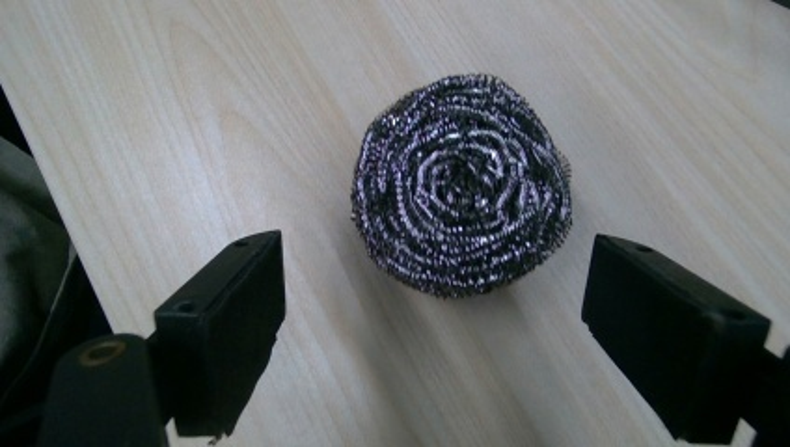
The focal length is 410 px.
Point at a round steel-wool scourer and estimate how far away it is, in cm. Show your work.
Pixel: (463, 190)
Edges: (367, 249), (546, 130)
Apparent size = √((546 − 367)² + (249 − 130)²) = 215 px
Real size ≈ 5.5 cm
Distance from the camera = focal length × real size / apparent size = 410 × 5.5 / 215 = 10.5 cm
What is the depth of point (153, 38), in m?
0.153
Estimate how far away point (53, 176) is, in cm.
14.6
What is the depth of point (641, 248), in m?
0.083
